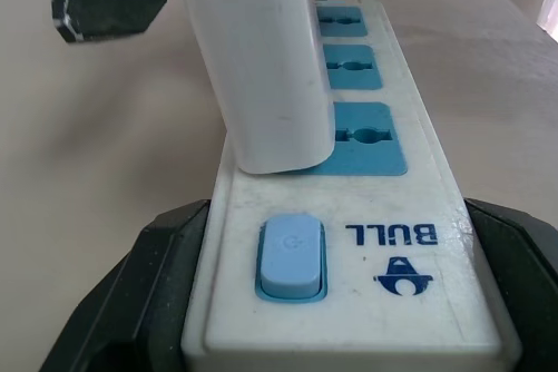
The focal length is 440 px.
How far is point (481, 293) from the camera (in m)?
0.077
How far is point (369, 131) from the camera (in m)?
0.116
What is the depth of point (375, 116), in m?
0.120
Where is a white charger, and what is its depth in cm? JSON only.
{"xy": [260, 48], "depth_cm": 8.2}
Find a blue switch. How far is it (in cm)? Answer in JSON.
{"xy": [290, 258], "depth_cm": 8.0}
